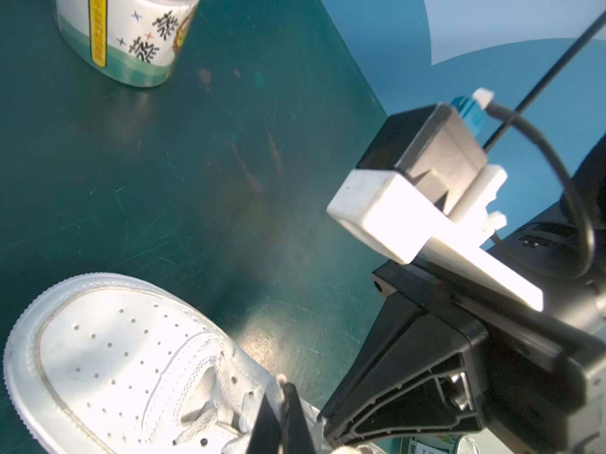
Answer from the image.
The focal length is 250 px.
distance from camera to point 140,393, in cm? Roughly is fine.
11

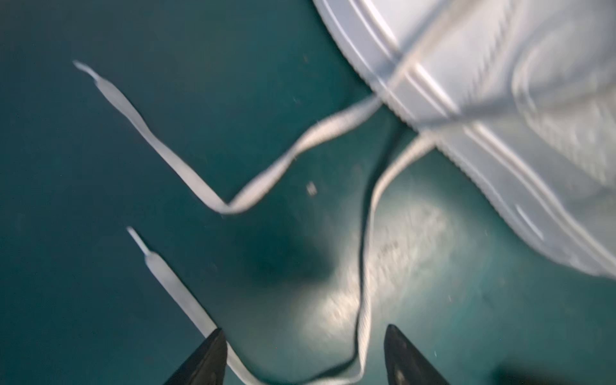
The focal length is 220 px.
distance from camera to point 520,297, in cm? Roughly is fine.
15

